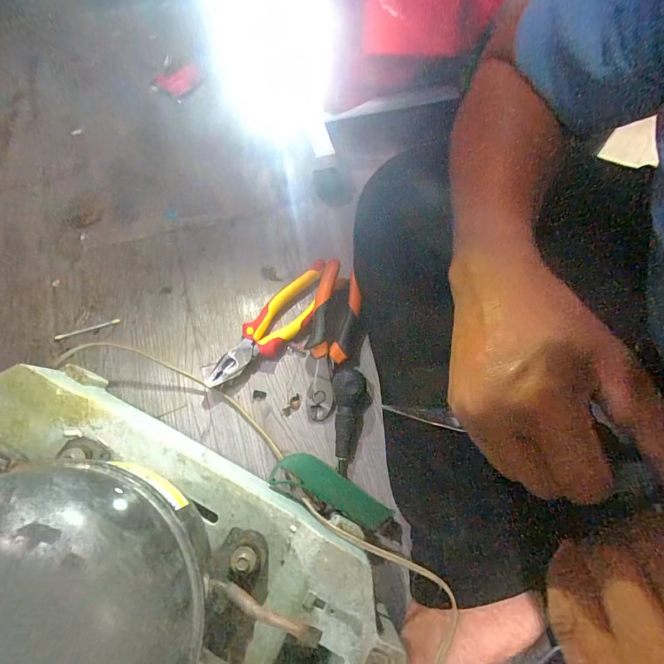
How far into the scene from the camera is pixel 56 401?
12.84 inches

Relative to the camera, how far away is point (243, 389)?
1.382 ft

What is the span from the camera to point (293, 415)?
418 mm

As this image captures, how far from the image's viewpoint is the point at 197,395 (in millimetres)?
418

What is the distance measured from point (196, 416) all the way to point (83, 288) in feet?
0.729

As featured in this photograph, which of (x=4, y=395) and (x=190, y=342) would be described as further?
(x=190, y=342)

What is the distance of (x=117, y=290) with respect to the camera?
46.4cm

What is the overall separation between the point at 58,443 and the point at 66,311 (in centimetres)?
19.7

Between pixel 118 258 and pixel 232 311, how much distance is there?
16.7 cm

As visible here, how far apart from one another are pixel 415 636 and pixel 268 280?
39.2 centimetres

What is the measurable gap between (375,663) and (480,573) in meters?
0.118

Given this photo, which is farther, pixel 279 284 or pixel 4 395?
pixel 279 284

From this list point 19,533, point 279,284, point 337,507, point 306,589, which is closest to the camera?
point 19,533

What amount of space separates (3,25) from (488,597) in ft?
3.198

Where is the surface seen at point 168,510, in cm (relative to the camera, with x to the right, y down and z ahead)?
(-9.5, 10.4, 21.3)

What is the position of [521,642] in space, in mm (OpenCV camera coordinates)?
(163, 267, 314)

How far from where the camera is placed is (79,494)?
0.584ft

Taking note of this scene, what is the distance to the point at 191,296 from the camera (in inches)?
18.10

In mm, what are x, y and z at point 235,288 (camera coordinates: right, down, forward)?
(-121, -55, 456)

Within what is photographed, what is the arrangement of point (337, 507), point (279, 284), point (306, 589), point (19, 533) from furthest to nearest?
point (279, 284)
point (337, 507)
point (306, 589)
point (19, 533)

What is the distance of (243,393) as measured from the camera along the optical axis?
0.420m

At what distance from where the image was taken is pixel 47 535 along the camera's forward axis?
0.153 m

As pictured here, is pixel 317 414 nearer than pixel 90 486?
No
